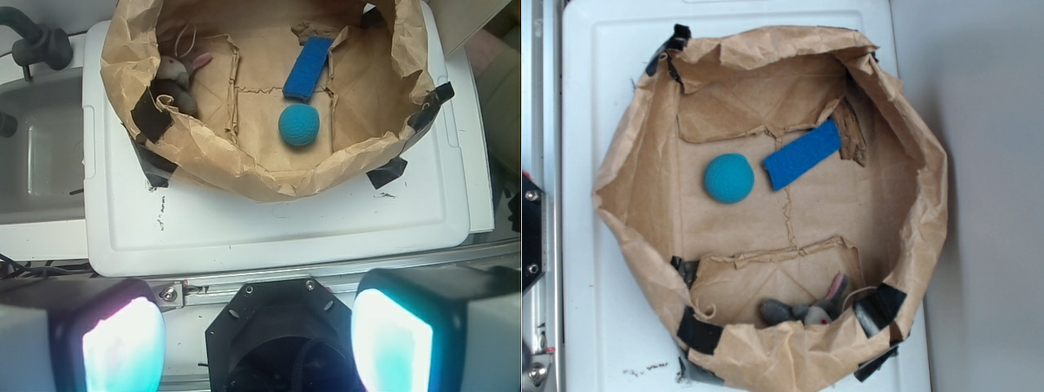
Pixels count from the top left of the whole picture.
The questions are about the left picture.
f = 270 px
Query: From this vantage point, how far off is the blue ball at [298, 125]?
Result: ~10.1 in.
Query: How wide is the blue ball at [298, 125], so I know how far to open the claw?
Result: ~1.6 in.
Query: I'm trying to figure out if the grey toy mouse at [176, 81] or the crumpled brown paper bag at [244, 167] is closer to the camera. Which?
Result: The crumpled brown paper bag.
